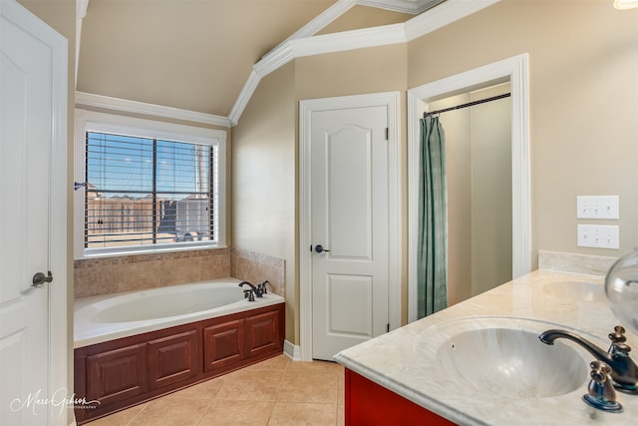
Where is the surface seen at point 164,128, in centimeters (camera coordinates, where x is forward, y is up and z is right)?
(335, 91, -165)

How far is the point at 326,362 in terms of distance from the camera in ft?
8.52

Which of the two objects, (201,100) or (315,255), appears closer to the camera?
(315,255)

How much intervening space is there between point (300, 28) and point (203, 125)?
1.52 meters

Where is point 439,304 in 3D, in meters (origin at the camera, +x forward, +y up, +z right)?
(2.27, -0.67, 0.87)

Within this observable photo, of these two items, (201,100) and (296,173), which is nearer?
(296,173)

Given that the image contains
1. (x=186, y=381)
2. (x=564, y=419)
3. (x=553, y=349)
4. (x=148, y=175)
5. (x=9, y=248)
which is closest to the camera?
(x=564, y=419)

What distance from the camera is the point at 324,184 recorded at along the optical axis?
2604mm

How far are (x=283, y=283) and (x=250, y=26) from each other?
7.56 ft

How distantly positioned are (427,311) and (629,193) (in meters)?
1.35

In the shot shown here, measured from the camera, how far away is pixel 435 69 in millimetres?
2248

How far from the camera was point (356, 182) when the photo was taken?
2.52 meters

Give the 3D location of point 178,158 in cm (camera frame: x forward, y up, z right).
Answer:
(351, 62, -157)

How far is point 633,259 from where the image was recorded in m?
0.64

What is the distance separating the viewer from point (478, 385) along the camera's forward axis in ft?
2.85

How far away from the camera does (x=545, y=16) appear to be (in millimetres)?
1723

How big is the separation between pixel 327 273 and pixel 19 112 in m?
2.08

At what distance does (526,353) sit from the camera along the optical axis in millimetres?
933

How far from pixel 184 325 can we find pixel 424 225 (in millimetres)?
1908

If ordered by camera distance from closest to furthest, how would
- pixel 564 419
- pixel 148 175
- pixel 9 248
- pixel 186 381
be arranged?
1. pixel 564 419
2. pixel 9 248
3. pixel 186 381
4. pixel 148 175

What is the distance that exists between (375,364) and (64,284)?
5.35 ft

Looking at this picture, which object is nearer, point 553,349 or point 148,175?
point 553,349

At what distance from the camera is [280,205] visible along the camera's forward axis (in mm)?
2852
